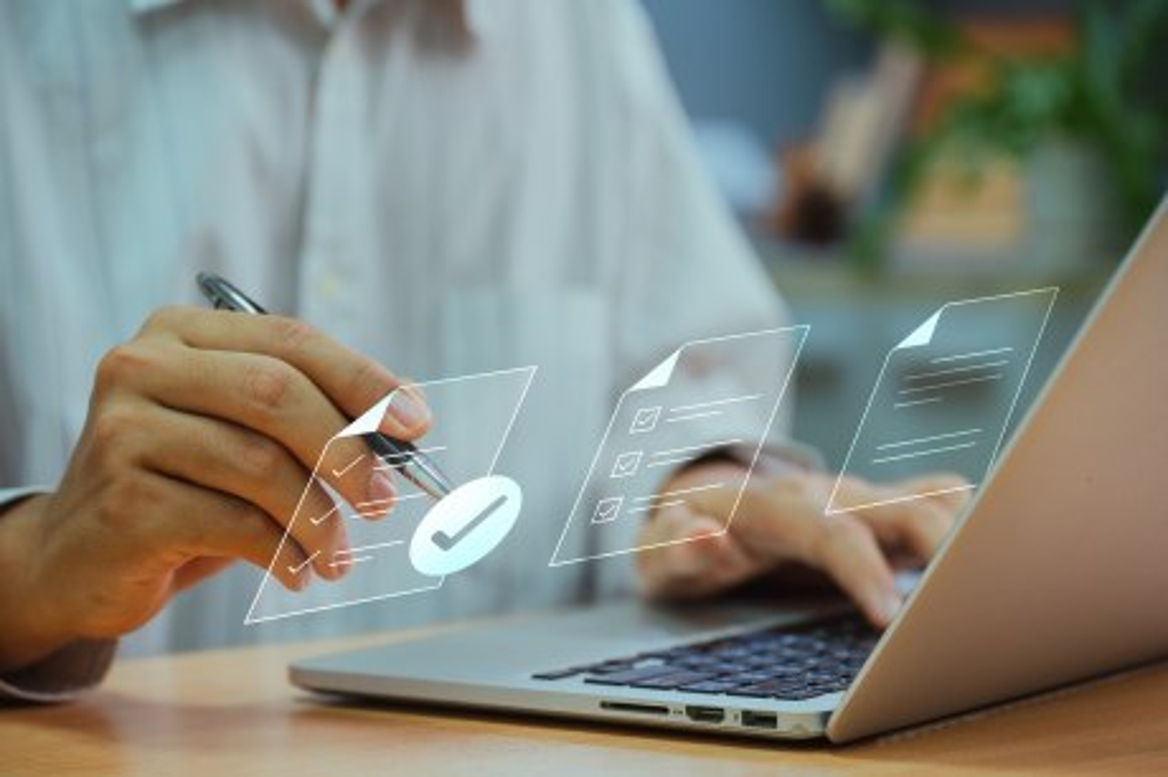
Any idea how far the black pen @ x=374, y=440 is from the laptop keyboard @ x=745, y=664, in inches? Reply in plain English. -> The segment joining the black pen @ x=374, y=440 and the laptop keyboard @ x=745, y=664 has a length of 7.4 inches.
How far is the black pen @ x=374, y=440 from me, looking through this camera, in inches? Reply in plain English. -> Along the camera's viewing axis, the black pen @ x=374, y=440 is 42.6 inches out.
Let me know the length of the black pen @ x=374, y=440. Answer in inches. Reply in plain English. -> Lengthwise, the black pen @ x=374, y=440 comes in at around 5.0 inches.
